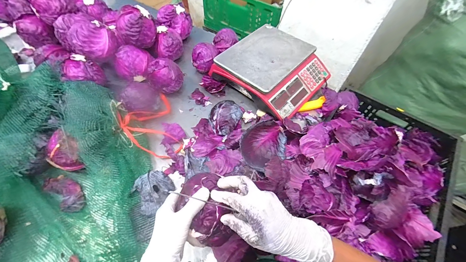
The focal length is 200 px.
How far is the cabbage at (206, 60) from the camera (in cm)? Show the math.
Opposite edges: (211, 43), (196, 69)
Real size ~ 10.8 cm
Size in pixels = sqrt((211 - 196)**2 + (69 - 43)**2) = 30 px
Distance = focal length * real size / size in pixels = 200 * 10.8 / 30 = 72.0 cm
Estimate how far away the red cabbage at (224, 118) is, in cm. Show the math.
Opposite edges: (235, 102), (213, 131)
Real size ~ 10.7 cm
Size in pixels = sqrt((235 - 213)**2 + (131 - 102)**2) = 36 px
Distance = focal length * real size / size in pixels = 200 * 10.7 / 36 = 59.4 cm
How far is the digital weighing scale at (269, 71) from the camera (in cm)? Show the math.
Opposite edges: (234, 44), (313, 95)
Real size ~ 32.4 cm
Size in pixels = sqrt((313 - 234)**2 + (95 - 44)**2) = 94 px
Distance = focal length * real size / size in pixels = 200 * 32.4 / 94 = 68.9 cm
